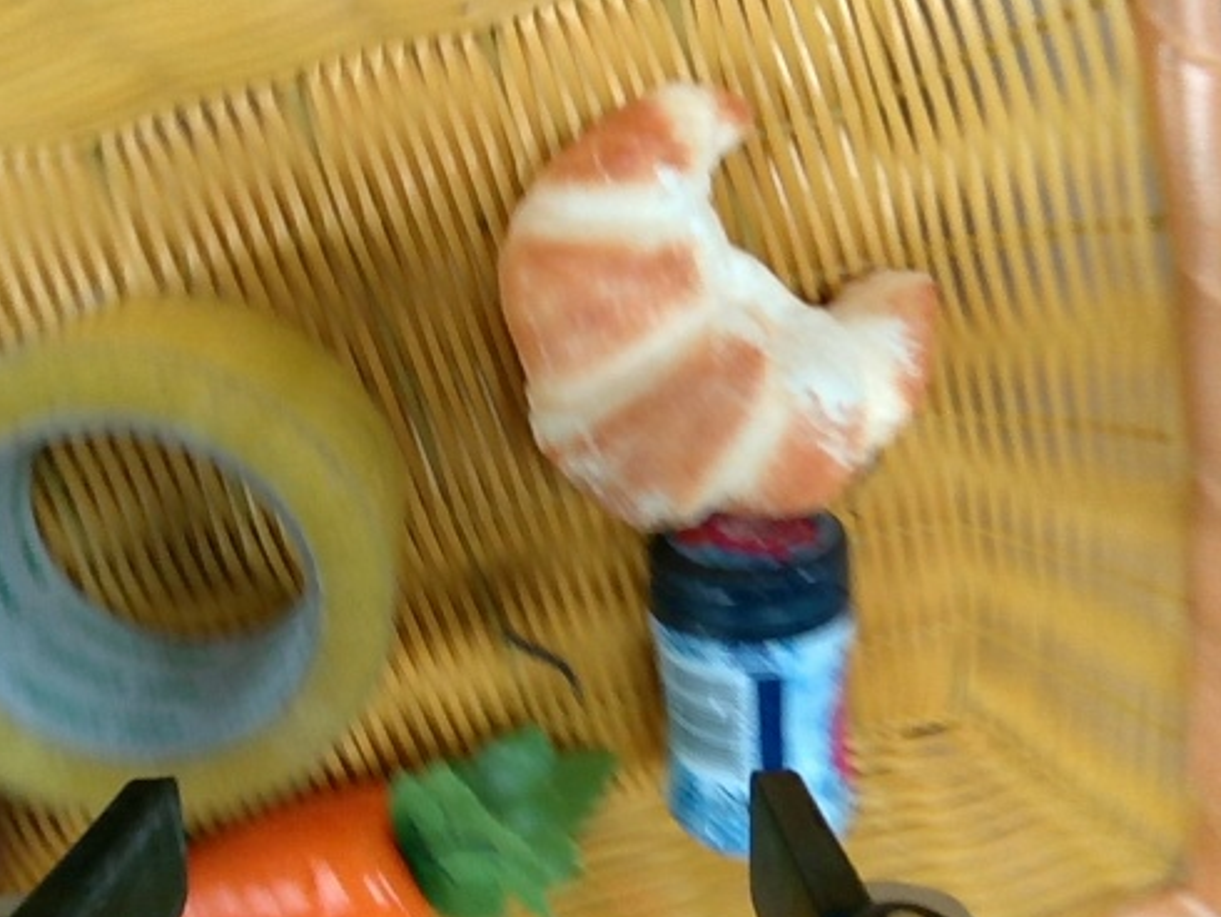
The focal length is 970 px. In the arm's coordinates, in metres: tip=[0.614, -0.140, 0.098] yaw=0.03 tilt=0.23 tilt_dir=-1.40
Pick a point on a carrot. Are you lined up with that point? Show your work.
Carrot: at (347, 870)
Spot straight below the gripper: (476, 547)
Gap right in the picture ≈ -0.034 m
Gap up in the picture ≈ -0.076 m
Picture right, in the arm's axes = (cos(yaw), sin(yaw)) = (cos(0.03), sin(0.03)) = (1.000, 0.030)
Picture up, in the arm's axes = (-sin(yaw), cos(yaw)) = (-0.030, 1.000)
Move = gap right × picture right + gap up × picture up = -0.034 × (1.000, 0.030) + (-0.076) × (-0.030, 1.000) = (-0.032, -0.077) m
Goal = tip + move = (0.614, -0.140) + (-0.032, -0.077) = (0.582, -0.217) m
Distance to move = √((-0.032)² + (-0.077)²) = 0.083 m
Lined up (within 0.02 m)? 0.083 ≥ 0.02, so no
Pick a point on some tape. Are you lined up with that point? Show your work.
Tape: at (48, 696)
Spot straight below the gripper: (476, 547)
Gap right in the picture ≈ -0.098 m
Gap up in the picture ≈ -0.017 m
Picture right, in the arm's axes = (cos(yaw), sin(yaw)) = (cos(0.03), sin(0.03)) = (1.000, 0.030)
Picture up, in the arm's axes = (-sin(yaw), cos(yaw)) = (-0.030, 1.000)
Move = gap right × picture right + gap up × picture up = -0.098 × (1.000, 0.030) + (-0.017) × (-0.030, 1.000) = (-0.097, -0.020) m
Goal = tip + move = (0.614, -0.140) + (-0.097, -0.020) = (0.517, -0.160) m
Distance to move = √((-0.097)² + (-0.020)²) = 0.099 m
Lined up (within 0.02 m)? 0.099 ≥ 0.02, so no
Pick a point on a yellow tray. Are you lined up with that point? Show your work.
Yellow tray: at (56, 78)
Spot straight below the gripper: (476, 547)
Gap right in the picture ≈ -0.078 m
Gap up in the picture ≈ 0.115 m
Picture right, in the arm's axes = (cos(yaw), sin(yaw)) = (cos(0.03), sin(0.03)) = (1.000, 0.030)
Picture up, in the arm's axes = (-sin(yaw), cos(yaw)) = (-0.030, 1.000)
Move = gap right × picture right + gap up × picture up = -0.078 × (1.000, 0.030) + 0.115 × (-0.030, 1.000) = (-0.081, 0.113) m
Goal = tip + move = (0.614, -0.140) + (-0.081, 0.113) = (0.533, -0.027) m
Distance to move = √((-0.081)² + 0.113²) = 0.139 m
Lined up (within 0.02 m)? 0.139 ≥ 0.02, so no
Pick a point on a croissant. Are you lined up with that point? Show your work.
Croissant: at (696, 394)
Spot straight below the gripper: (476, 547)
Gap right in the picture ≈ 0.047 m
Gap up in the picture ≈ 0.054 m
Picture right, in the arm's axes = (cos(yaw), sin(yaw)) = (cos(0.03), sin(0.03)) = (1.000, 0.030)
Picture up, in the arm's axes = (-sin(yaw), cos(yaw)) = (-0.030, 1.000)
Move = gap right × picture right + gap up × picture up = 0.047 × (1.000, 0.030) + 0.054 × (-0.030, 1.000) = (0.045, 0.055) m
Goal = tip + move = (0.614, -0.140) + (0.045, 0.055) = (0.659, -0.085) m
Distance to move = √(0.045² + 0.055²) = 0.071 m
Lined up (within 0.02 m)? 0.071 ≥ 0.02, so no
